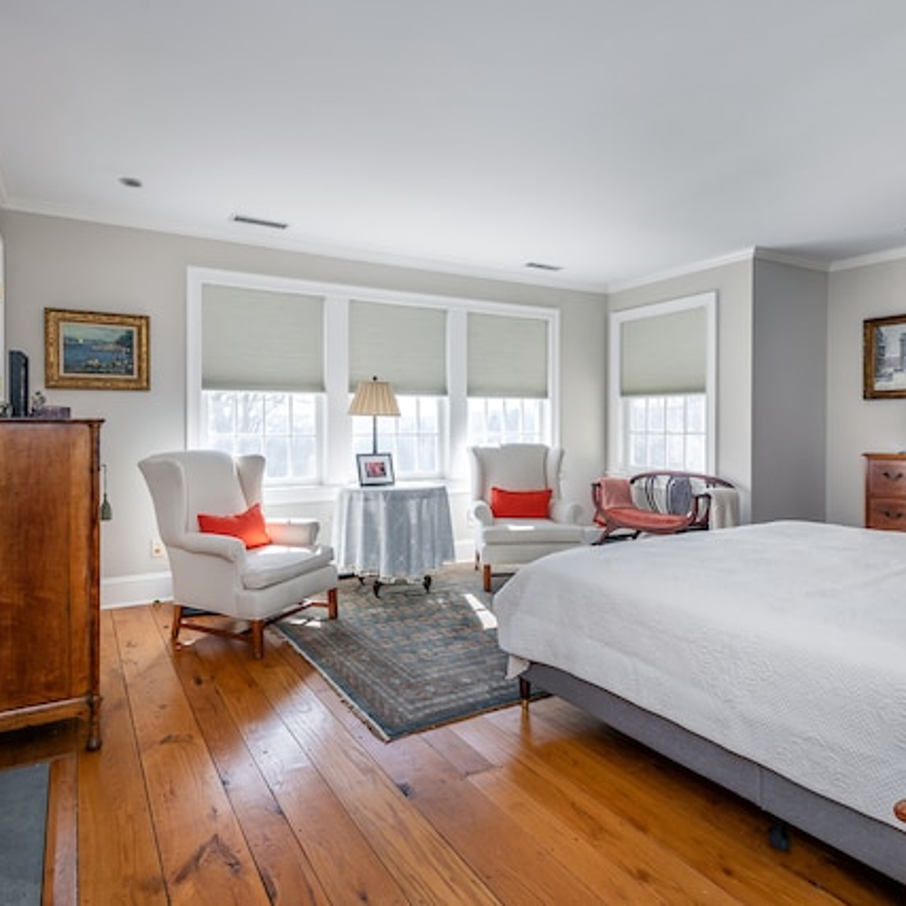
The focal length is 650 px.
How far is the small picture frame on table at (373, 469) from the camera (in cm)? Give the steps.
Edge pixels: (356, 469), (394, 469)
Actual size ≈ 28.0 cm
Size in pixels = 394 − 356 = 38 px
Depth = focal length × actual size ÷ size in pixels = 650 × 28.0 ÷ 38 = 478.9 cm
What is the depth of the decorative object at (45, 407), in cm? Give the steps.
Edge pixels: (28, 408), (71, 408)
Actual size ≈ 17.9 cm
Size in pixels = 71 − 28 = 43 px
Depth = focal length × actual size ÷ size in pixels = 650 × 17.9 ÷ 43 = 270.6 cm
